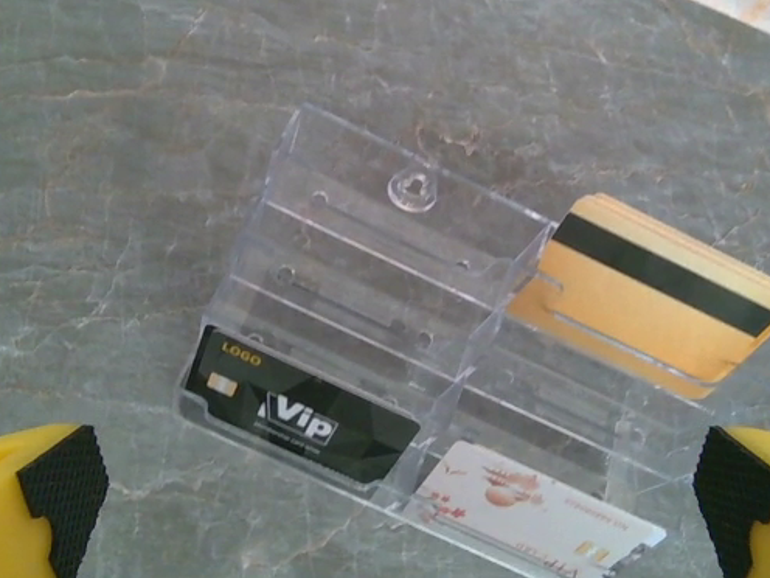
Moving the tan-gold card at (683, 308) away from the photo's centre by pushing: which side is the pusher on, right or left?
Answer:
Left
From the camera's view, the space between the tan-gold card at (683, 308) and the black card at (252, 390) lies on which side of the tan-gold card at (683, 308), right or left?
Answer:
Left
